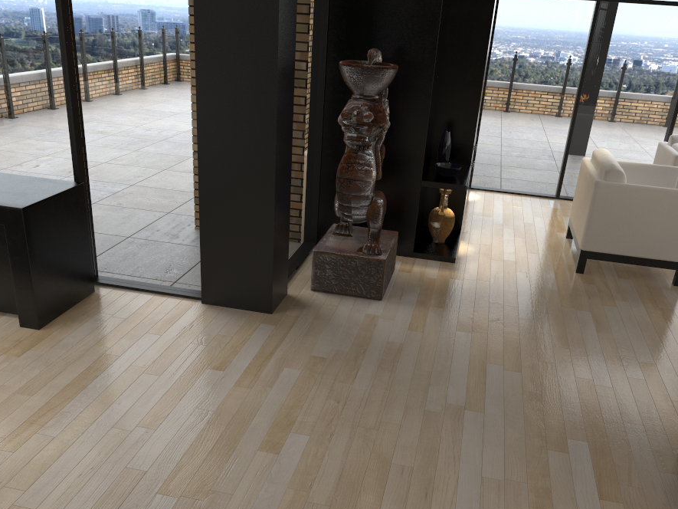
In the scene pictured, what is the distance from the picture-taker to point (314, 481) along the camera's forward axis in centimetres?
282

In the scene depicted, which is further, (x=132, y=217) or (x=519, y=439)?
(x=132, y=217)

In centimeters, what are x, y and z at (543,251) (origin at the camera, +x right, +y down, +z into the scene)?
(179, -3, 596)

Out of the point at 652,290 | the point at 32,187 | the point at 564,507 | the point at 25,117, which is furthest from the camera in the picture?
the point at 652,290

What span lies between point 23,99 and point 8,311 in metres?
1.35

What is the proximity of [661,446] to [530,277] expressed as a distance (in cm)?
221

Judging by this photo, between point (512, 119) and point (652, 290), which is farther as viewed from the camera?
point (512, 119)

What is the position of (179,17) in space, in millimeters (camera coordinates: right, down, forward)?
(-907, -1339, 4006)

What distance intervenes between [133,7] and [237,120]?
0.87 m

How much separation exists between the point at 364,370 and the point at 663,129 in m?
5.22

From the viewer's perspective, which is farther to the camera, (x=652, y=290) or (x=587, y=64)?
(x=587, y=64)

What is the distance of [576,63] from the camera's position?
7.31 meters

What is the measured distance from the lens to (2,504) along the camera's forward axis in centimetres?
256

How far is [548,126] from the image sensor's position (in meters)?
7.56

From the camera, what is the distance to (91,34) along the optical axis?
13.6 ft

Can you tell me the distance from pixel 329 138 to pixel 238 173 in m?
1.46

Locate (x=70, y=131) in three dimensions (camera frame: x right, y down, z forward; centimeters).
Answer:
(-168, -76, 432)

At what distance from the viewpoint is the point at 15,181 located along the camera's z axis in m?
4.22

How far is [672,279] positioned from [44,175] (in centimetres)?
478

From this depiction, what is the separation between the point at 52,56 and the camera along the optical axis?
425 centimetres

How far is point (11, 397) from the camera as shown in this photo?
3277 mm

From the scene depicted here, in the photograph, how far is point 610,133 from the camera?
7.44 meters

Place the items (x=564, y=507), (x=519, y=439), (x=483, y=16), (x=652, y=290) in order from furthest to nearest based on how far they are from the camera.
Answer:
(x=483, y=16)
(x=652, y=290)
(x=519, y=439)
(x=564, y=507)
